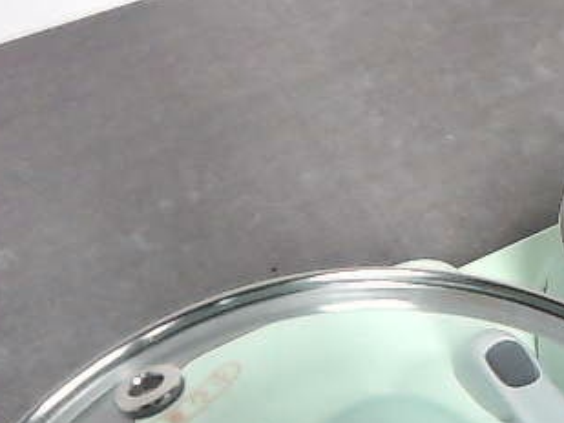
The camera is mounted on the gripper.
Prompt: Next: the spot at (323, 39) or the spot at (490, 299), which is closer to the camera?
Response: The spot at (490, 299), it seems.

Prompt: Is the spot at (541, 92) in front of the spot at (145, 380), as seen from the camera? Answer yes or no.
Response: no

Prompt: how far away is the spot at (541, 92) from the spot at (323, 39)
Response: They're about 0.167 m apart.

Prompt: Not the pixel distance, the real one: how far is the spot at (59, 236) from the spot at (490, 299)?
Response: Best guess: 0.407 m.

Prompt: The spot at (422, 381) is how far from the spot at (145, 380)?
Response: Straight line: 0.055 m.

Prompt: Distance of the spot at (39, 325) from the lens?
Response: That's 0.496 m.

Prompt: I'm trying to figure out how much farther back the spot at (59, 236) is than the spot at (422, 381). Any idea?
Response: 0.374 m farther.

